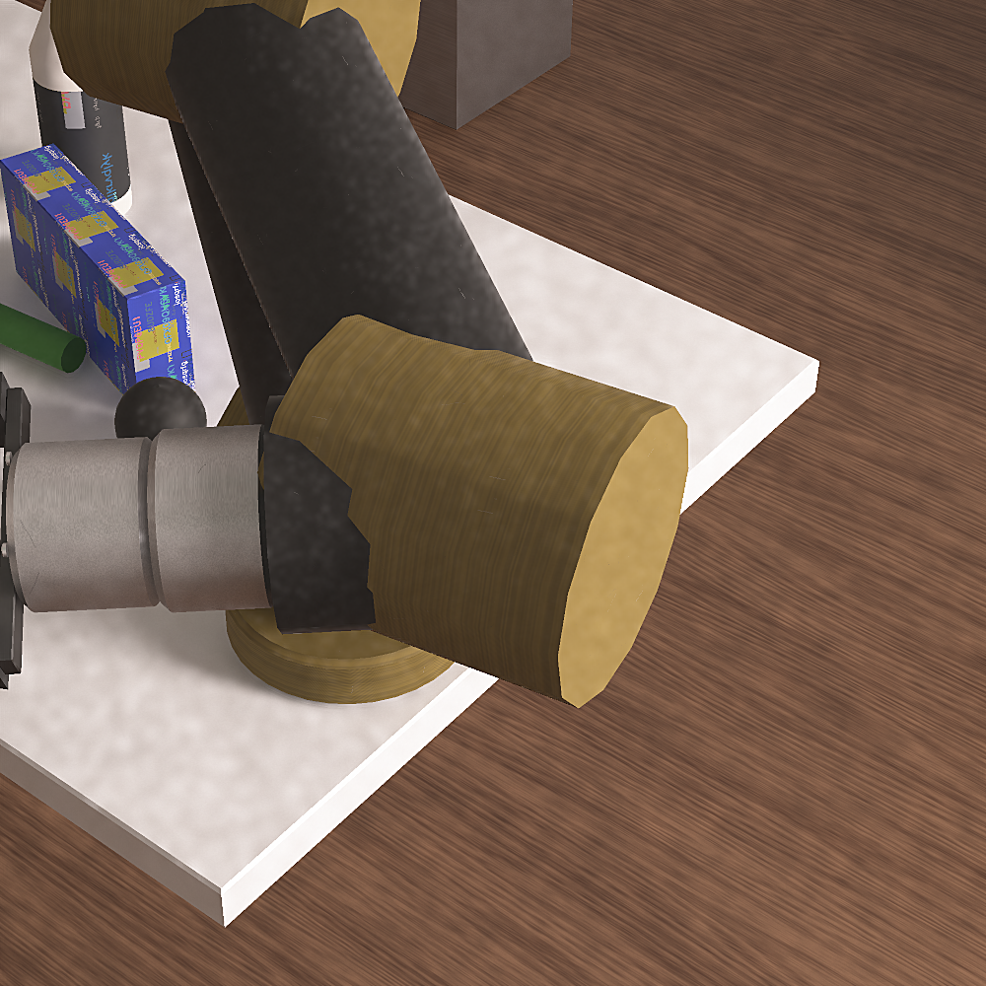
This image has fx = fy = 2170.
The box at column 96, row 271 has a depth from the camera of 4.5ft.
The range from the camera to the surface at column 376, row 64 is 2.9ft.
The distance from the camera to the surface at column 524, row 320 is 4.8ft.
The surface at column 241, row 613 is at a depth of 3.9ft.
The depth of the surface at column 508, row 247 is 5.1ft.
